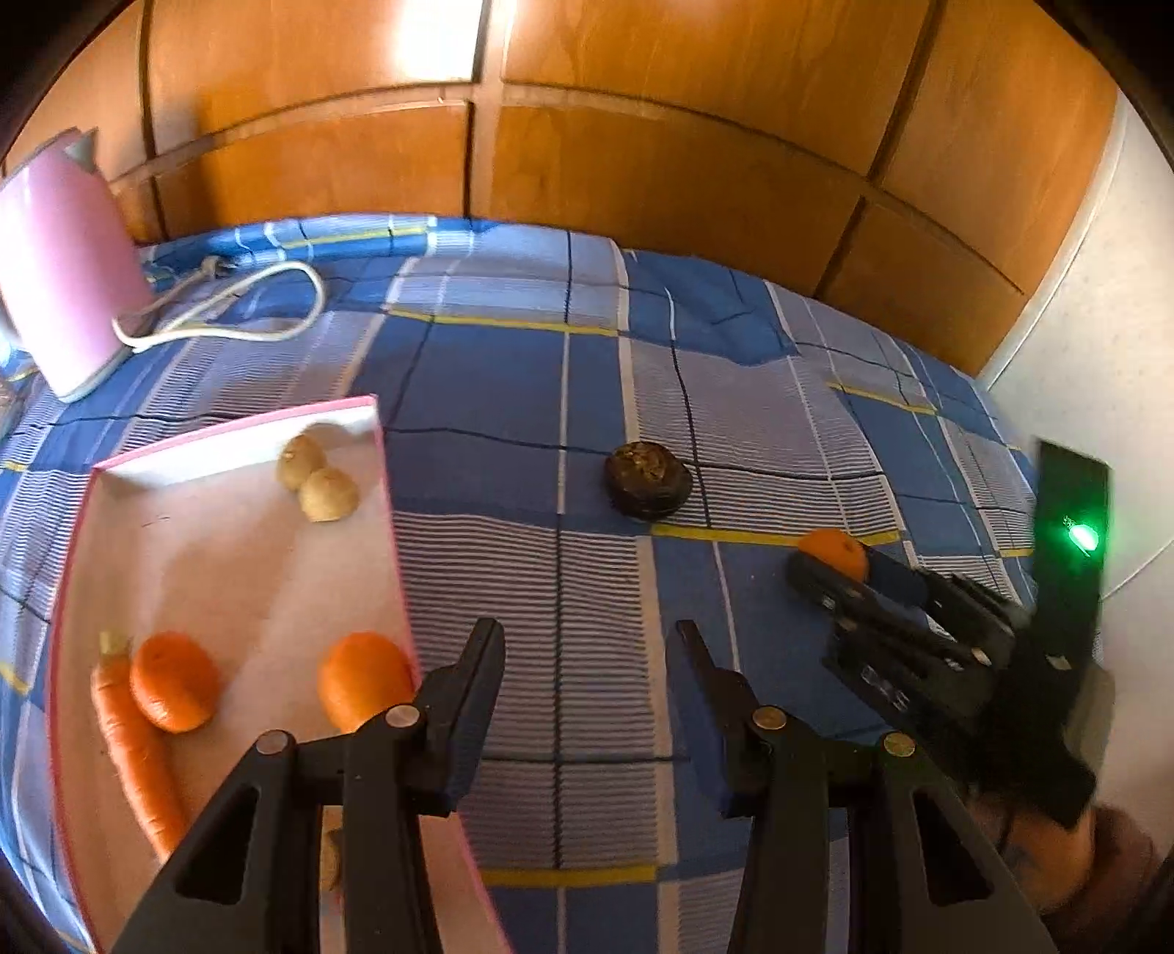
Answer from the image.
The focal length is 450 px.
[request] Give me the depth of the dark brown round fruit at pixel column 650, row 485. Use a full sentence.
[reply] The z-distance from the camera to the dark brown round fruit at pixel column 650, row 485 is 21.0 cm.
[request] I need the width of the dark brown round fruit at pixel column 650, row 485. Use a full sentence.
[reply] The width across the dark brown round fruit at pixel column 650, row 485 works out to 4.2 cm.
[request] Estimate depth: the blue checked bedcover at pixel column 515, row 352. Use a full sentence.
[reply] The blue checked bedcover at pixel column 515, row 352 appears at a camera distance of 27.6 cm.
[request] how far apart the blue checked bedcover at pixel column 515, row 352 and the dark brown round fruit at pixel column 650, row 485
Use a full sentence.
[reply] The distance from the blue checked bedcover at pixel column 515, row 352 to the dark brown round fruit at pixel column 650, row 485 is 13.5 cm.
